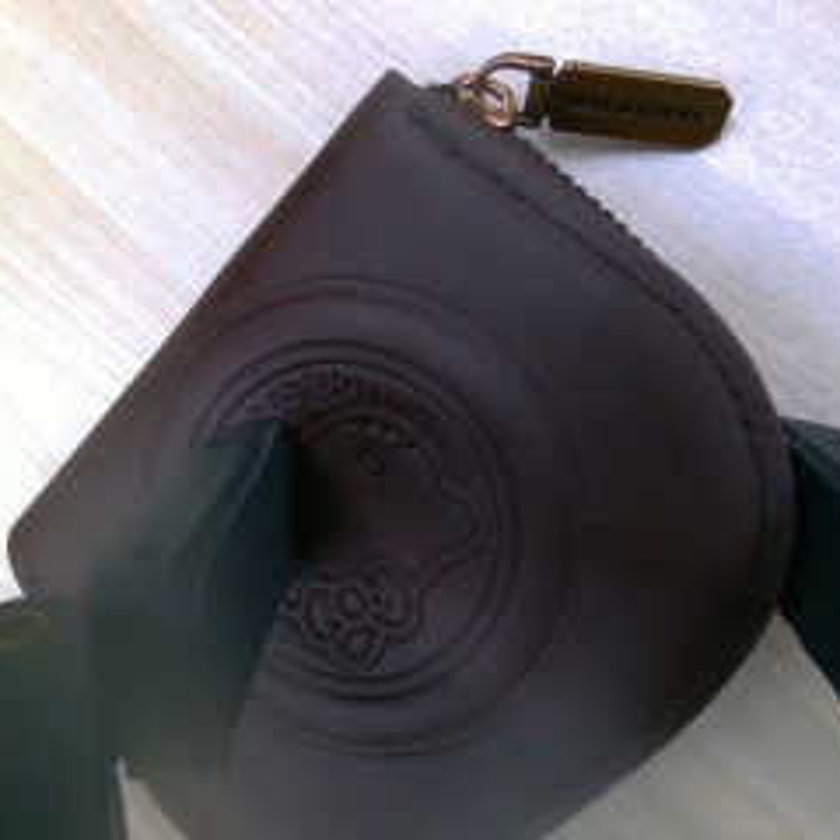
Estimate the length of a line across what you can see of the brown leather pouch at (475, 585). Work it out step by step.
Actual span ≈ 7.8 cm
Opposite edges: (173, 337), (662, 739)
Span in pixels = √((662 - 173)² + (739 - 337)²) = 633 px
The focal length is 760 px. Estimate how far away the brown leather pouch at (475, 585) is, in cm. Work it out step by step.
Distance = focal length · actual span / span in pixels = 760 · 7.8 / 633 = 9.4 cm
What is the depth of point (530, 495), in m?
0.093
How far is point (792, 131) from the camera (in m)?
0.102
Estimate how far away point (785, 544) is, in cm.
7.7
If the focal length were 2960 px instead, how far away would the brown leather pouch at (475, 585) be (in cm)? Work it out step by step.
Distance = focal length · actual span / span in pixels = 2960 · 7.8 / 633 = 36.5 cm
